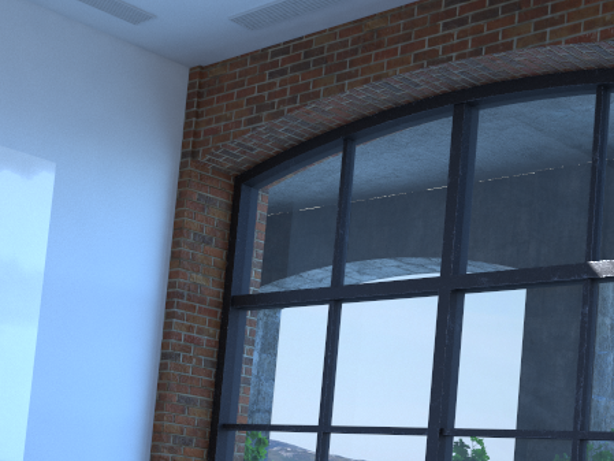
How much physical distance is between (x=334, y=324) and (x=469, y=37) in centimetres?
187

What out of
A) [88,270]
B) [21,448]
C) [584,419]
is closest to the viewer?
[584,419]

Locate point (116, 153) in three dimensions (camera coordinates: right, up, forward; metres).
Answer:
(-1.18, 0.47, 7.61)

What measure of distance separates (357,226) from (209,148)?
44.6 inches

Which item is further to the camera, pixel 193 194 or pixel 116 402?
pixel 193 194

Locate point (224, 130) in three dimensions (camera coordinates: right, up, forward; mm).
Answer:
(-522, 623, 7774)

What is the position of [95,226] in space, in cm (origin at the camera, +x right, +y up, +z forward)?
(-130, 3, 743)

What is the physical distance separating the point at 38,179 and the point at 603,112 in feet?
10.5

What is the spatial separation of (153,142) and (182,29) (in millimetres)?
763

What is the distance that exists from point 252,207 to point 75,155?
1.31m

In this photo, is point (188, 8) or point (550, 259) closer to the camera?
point (550, 259)

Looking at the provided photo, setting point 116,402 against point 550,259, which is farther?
point 116,402

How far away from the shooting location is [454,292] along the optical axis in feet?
22.2

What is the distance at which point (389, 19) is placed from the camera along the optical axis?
6.99 meters

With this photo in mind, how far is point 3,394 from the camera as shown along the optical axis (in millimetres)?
6817

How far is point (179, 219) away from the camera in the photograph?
7.85 m

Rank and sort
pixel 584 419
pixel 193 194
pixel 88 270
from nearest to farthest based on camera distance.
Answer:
pixel 584 419 < pixel 88 270 < pixel 193 194

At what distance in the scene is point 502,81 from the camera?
6.80m

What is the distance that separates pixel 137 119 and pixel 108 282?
107 cm

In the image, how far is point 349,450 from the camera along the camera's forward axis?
277 inches

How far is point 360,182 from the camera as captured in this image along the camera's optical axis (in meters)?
7.49

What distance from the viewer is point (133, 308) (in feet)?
24.8

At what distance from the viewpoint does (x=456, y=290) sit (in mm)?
6758
